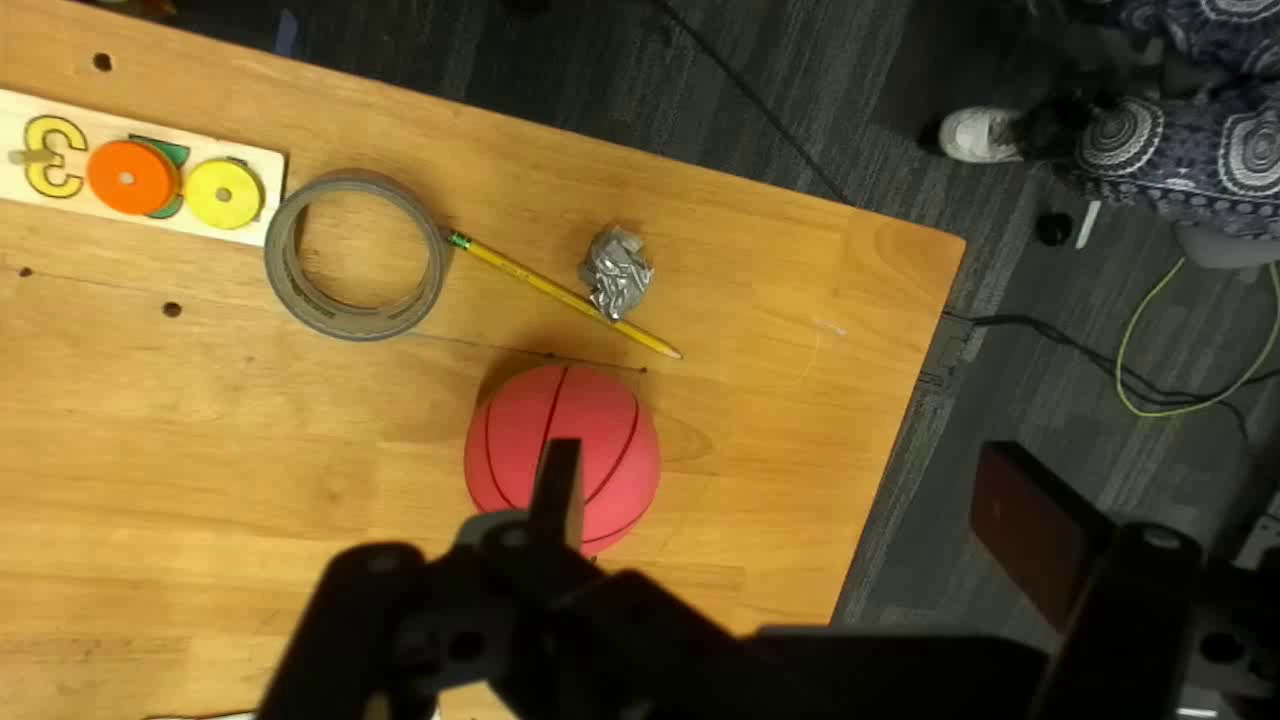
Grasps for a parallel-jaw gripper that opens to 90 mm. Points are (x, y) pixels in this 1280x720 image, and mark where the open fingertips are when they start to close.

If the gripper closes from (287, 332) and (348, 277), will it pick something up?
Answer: Yes

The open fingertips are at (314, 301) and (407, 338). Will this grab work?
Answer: No

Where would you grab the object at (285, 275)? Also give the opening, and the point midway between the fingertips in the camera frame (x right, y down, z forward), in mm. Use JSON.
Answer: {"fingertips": [[258, 208], [318, 233]], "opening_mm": 32, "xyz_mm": [-197, -79, 408]}

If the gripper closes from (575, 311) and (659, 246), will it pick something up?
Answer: Yes

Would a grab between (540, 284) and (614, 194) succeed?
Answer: No

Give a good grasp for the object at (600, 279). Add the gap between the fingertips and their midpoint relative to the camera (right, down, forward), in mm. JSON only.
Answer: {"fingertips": [[576, 314], [651, 228]], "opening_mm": 75, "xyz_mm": [-20, -61, 482]}

